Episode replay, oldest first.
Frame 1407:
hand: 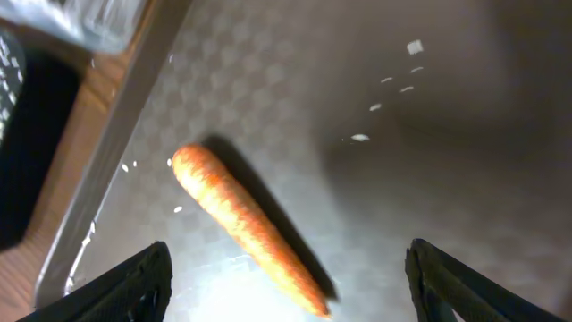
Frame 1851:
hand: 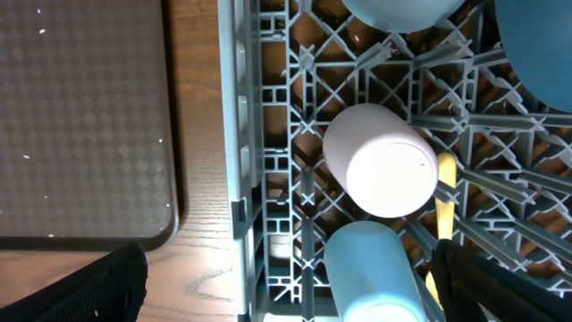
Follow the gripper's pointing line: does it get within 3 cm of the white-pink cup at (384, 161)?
no
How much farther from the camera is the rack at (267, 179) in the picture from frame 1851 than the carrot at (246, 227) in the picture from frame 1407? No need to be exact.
14 cm
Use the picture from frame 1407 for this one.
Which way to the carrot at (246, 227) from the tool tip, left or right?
left
